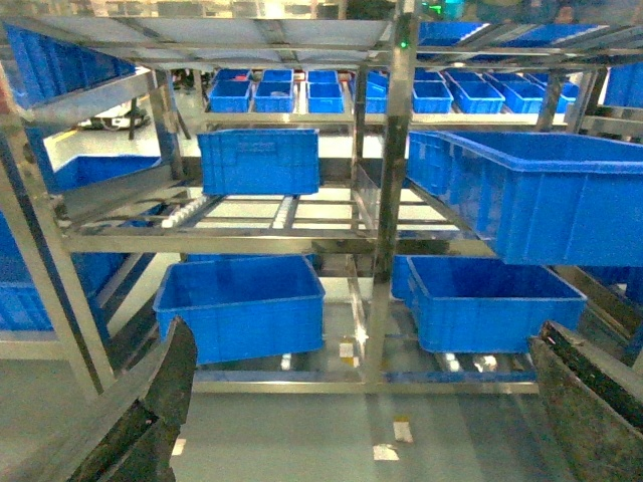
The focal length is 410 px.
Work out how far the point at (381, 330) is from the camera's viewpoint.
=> Approx. 917 millimeters
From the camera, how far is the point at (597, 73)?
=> Approx. 1267 millimeters
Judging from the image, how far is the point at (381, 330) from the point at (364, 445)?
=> Approx. 451 millimeters
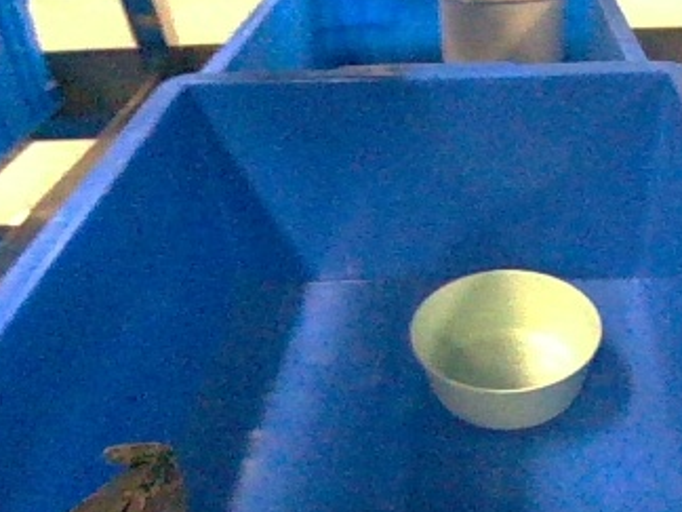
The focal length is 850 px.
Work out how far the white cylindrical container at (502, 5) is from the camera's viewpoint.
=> Approx. 844 millimeters
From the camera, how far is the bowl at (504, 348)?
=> Approx. 579 millimeters
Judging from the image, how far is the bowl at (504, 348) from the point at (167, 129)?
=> Approx. 267 millimeters
